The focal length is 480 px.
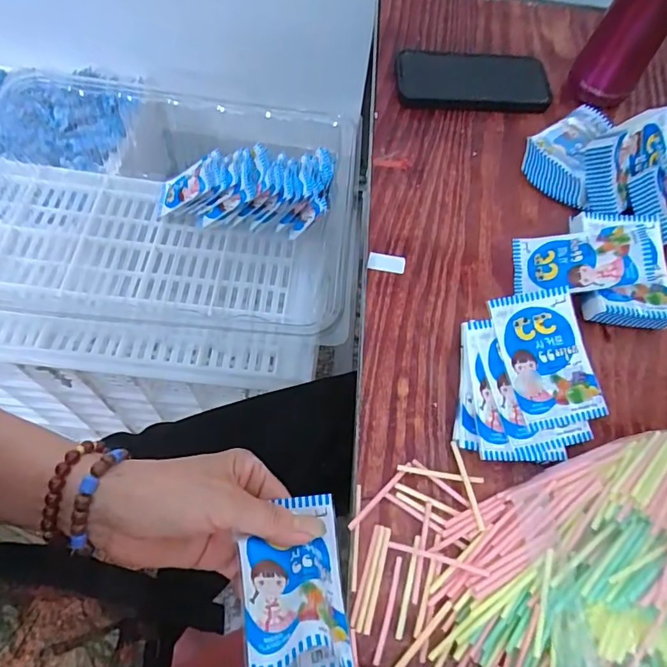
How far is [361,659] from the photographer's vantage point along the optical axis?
294mm

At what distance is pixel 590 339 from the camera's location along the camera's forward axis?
15.90 inches

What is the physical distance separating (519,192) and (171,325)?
1.448 ft

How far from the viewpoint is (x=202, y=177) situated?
25.94 inches

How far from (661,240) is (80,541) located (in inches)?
19.83

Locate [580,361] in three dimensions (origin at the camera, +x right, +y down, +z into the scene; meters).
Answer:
(0.191, 0.022, 0.375)

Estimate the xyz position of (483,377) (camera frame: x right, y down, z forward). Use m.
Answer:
(0.113, 0.033, 0.362)

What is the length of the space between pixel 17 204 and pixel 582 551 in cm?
79.4

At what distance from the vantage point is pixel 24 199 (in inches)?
27.31

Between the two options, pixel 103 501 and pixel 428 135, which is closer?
pixel 103 501

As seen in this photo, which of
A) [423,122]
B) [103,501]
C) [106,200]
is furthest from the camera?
[106,200]

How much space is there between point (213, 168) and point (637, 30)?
512 mm

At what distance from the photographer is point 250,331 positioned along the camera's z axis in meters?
0.621

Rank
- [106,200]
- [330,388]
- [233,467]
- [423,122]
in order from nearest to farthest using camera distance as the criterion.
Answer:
[233,467]
[423,122]
[330,388]
[106,200]

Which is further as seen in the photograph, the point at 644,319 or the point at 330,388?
the point at 330,388

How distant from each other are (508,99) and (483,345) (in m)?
0.317

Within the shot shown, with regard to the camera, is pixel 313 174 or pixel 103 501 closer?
pixel 103 501

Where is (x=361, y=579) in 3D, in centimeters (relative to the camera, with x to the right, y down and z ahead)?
(1.8, 15.8, 31.1)

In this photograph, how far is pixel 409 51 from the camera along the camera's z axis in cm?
54.9

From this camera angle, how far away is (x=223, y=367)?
0.601 metres

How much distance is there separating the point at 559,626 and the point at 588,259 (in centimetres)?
27.5

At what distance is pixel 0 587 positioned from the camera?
28.9 centimetres

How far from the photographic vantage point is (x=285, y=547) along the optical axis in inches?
11.03
